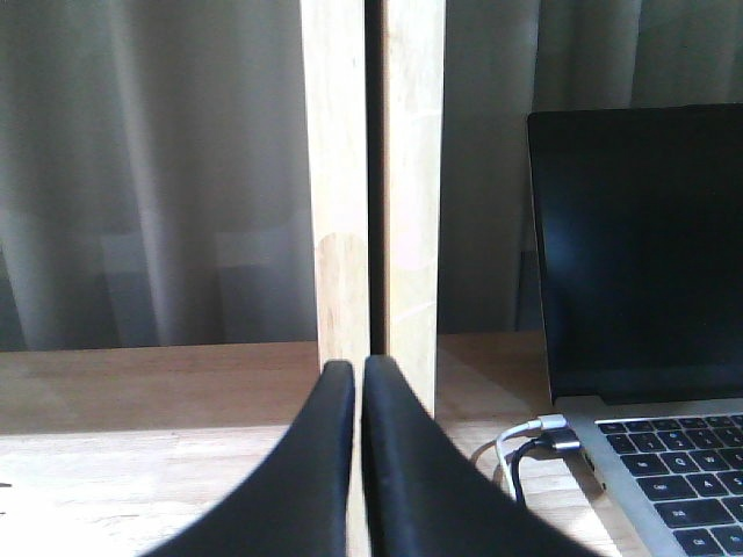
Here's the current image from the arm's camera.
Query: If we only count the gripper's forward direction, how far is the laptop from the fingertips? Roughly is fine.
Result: about 295 mm
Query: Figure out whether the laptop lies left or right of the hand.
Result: right
